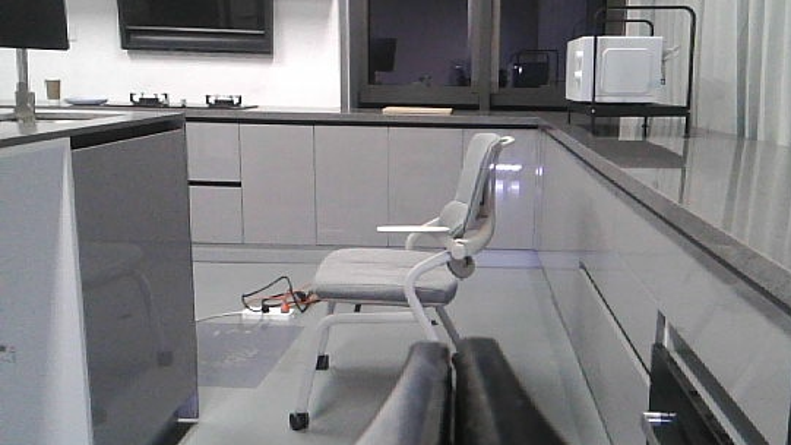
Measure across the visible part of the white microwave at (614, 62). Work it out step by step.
Physical span ≈ 23.5 cm
Opposite edges: (614, 37), (614, 101)
Span in the image = 101 − 37 = 64 px
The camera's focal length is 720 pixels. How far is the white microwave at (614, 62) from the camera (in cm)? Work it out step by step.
Distance from the camera = focal length × physical span / span in the image = 720 × 23.5 / 64 = 264.4 cm
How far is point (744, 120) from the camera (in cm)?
270.5
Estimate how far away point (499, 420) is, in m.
0.09
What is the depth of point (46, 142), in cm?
139.4
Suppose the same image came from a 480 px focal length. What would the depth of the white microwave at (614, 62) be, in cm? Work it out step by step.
Distance from the camera = focal length × physical span / span in the image = 480 × 23.5 / 64 = 176.2 cm
